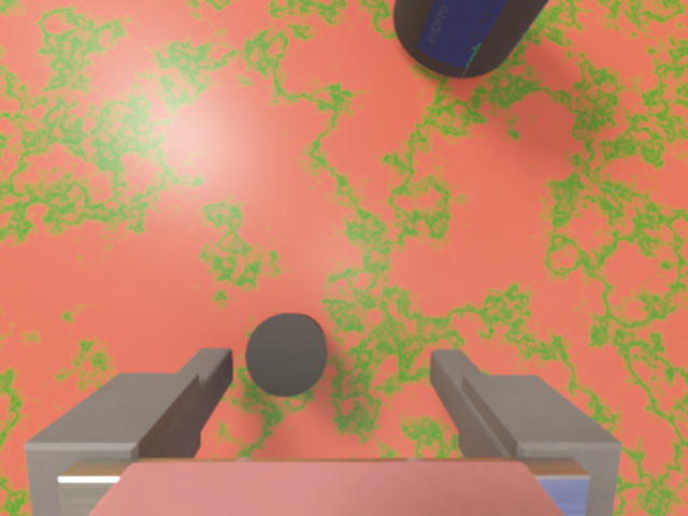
**Question:** What's the distance to the surface at x=27, y=58 from the camera position? (Unit: inches)
**Answer:** Around 6.9 inches

**Question:** Distance between the surface at x=682, y=3 and the surface at x=60, y=211 please
(Unit: inches)
**Answer:** Around 15.3 inches

**Question:** depth from camera for the cylinder seen at x=286, y=354
(Unit: inches)
**Answer:** Around 4.5 inches

**Question:** how much further is the surface at x=682, y=3 than the surface at x=117, y=119 from the cam
(Unit: inches)
**Answer:** Around 1.6 inches

